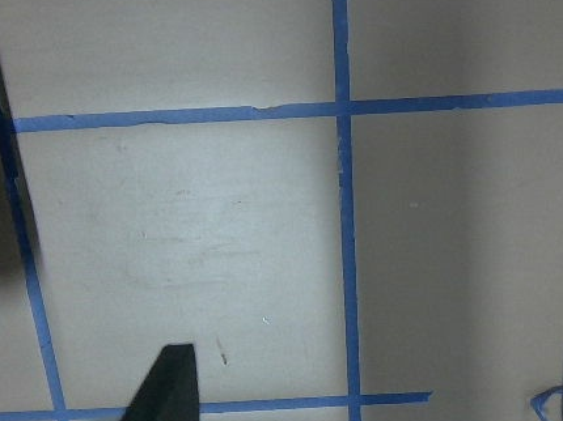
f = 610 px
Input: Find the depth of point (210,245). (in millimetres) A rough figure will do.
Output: 456
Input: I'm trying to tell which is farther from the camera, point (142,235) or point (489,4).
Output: point (142,235)
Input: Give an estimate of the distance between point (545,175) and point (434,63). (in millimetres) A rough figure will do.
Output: 115
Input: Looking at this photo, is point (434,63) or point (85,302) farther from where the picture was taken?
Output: point (85,302)
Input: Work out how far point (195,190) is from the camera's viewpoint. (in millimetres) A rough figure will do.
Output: 443
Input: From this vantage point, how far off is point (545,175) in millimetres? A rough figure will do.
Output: 422
